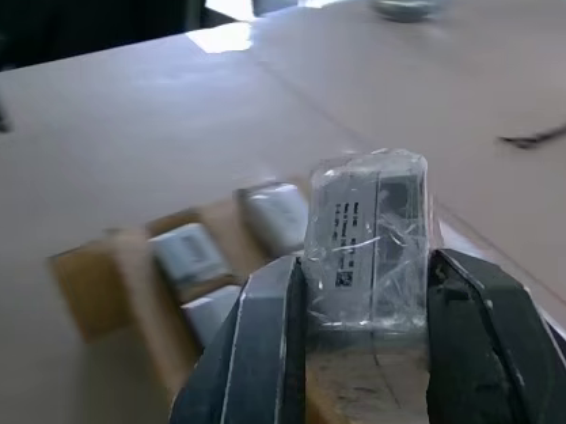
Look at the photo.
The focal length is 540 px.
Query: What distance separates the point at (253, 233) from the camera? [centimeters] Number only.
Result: 22.7
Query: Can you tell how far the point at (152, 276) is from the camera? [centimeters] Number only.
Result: 22.3
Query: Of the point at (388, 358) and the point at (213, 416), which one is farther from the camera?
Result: point at (388, 358)
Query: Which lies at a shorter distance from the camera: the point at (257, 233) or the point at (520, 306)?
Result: point at (520, 306)
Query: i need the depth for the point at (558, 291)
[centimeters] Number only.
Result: 26.5
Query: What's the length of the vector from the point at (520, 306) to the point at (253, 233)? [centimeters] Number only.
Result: 16.3
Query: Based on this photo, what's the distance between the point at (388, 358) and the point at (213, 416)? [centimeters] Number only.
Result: 3.5
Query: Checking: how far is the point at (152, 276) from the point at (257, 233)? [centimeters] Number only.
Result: 4.6
